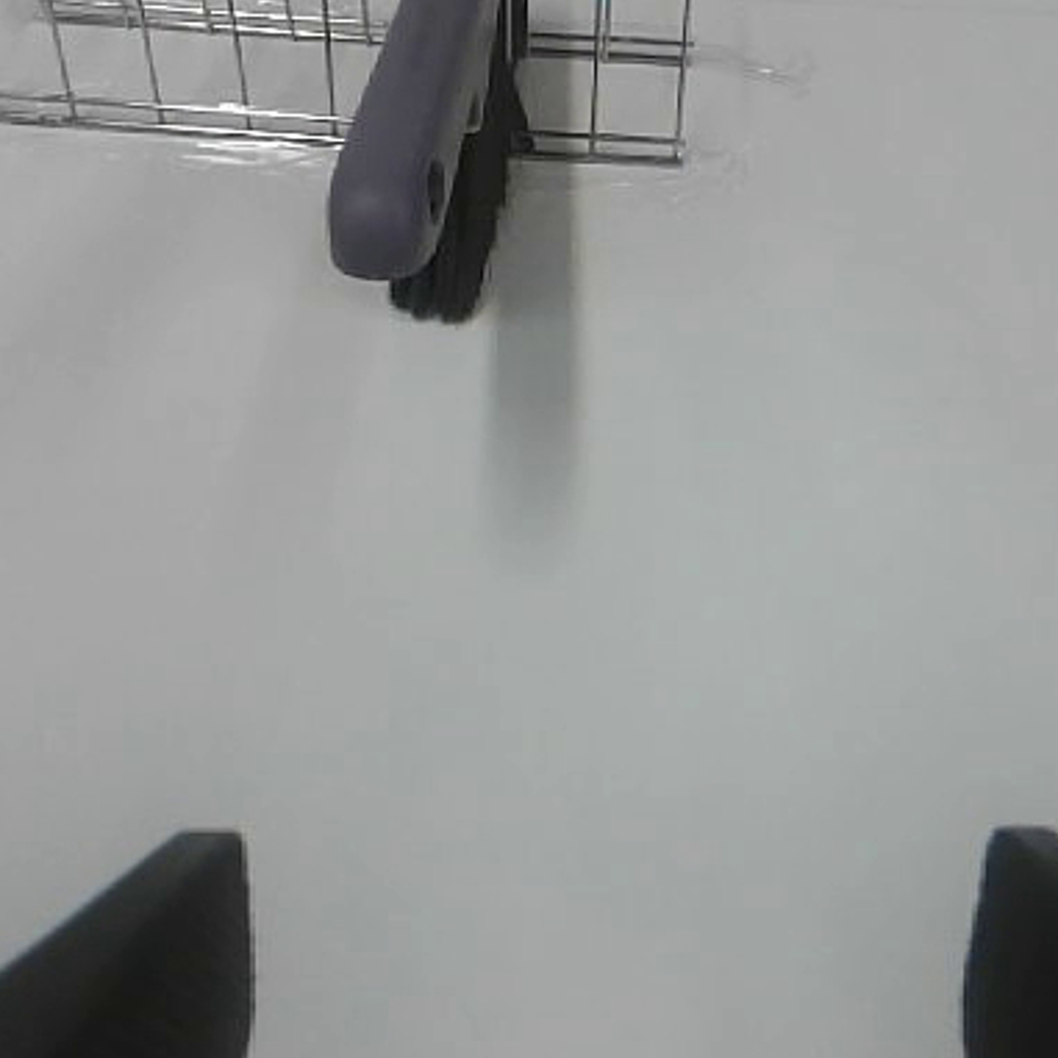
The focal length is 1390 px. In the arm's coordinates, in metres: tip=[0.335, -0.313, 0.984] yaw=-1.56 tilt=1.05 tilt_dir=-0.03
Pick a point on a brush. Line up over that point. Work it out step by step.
Brush: at (423, 134)
Spot straight below the gripper: below the image
Error right in the image ≈ -0.037 m
Error up in the image ≈ 0.270 m
Image right, in the arm's axes = (cos(yaw), sin(yaw)) = (cos(-1.56), sin(-1.56)) = (0.011, -1.000)
Image up, in the arm's axes = (-sin(yaw), cos(yaw)) = (1.000, 0.011)
Move = error right * image right + error up * image up = -0.037 * (0.011, -1.000) + 0.270 * (1.000, 0.011) = (0.270, 0.040) m
Goal = tip + move = (0.335, -0.313) + (0.270, 0.040) = (0.605, -0.273) m
Distance to move = sqrt(0.270^2 + 0.040^2) = 0.273 m
Lined up already (within 0.02 m)? 0.273 >= 0.02, so no
